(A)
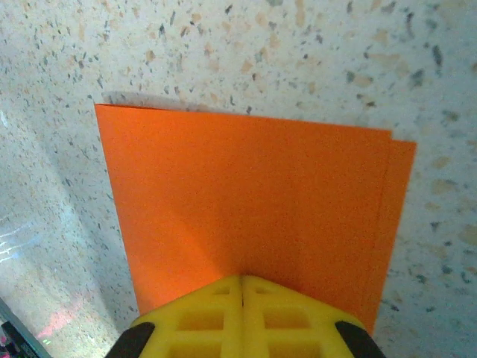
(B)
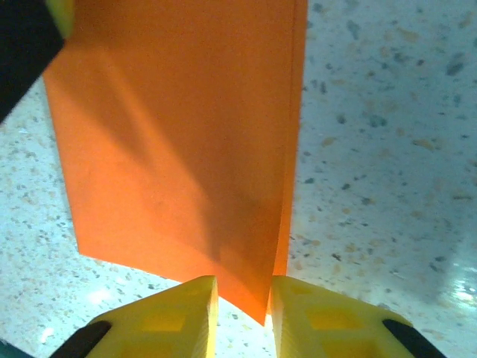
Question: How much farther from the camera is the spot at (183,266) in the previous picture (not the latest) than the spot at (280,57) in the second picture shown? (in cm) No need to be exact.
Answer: 3 centimeters

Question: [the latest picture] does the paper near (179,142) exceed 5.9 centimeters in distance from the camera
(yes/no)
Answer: Yes

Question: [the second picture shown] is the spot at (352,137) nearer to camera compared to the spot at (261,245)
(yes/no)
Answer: Yes

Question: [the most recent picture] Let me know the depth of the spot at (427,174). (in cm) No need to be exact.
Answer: 7 centimeters

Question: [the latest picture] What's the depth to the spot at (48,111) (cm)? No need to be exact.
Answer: 12 centimeters

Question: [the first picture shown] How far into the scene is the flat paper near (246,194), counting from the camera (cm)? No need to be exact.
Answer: 8 centimeters

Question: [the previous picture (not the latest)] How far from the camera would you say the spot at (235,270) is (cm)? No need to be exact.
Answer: 9 centimeters

